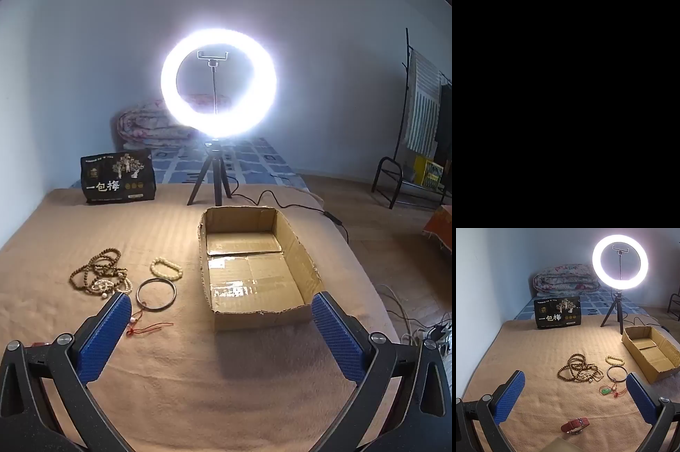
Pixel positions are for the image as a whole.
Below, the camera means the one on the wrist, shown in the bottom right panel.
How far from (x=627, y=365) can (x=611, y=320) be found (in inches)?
14.20

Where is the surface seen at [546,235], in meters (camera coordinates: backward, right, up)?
(-1.157, -0.303, 1.350)

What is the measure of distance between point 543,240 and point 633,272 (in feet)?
4.592

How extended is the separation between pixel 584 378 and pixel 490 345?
492 millimetres

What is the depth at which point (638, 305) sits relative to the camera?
179.3 cm

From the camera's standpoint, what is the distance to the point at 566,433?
23.3 centimetres

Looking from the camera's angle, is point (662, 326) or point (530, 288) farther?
point (530, 288)

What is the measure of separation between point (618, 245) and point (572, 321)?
0.447m

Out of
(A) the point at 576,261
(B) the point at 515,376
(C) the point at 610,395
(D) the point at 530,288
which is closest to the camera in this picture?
(B) the point at 515,376

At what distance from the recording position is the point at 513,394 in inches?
3.40

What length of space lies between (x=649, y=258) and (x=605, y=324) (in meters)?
1.734

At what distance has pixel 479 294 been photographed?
1.438 ft

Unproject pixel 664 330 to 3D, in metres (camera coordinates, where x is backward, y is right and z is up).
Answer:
(-0.577, 0.588, 0.059)

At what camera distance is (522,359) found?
453 millimetres

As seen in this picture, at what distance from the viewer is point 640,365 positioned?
1.198ft

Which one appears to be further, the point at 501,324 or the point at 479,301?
the point at 501,324

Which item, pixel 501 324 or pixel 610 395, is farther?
pixel 501 324

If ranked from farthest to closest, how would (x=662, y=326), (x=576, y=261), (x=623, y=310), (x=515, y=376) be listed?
(x=576, y=261)
(x=623, y=310)
(x=662, y=326)
(x=515, y=376)

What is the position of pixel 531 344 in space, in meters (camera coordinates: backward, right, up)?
(-0.533, -0.164, -0.019)

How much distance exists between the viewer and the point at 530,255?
108.1 cm

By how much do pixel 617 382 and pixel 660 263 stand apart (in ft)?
7.148

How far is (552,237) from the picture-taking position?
1175 mm

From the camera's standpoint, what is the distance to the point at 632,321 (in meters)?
0.657
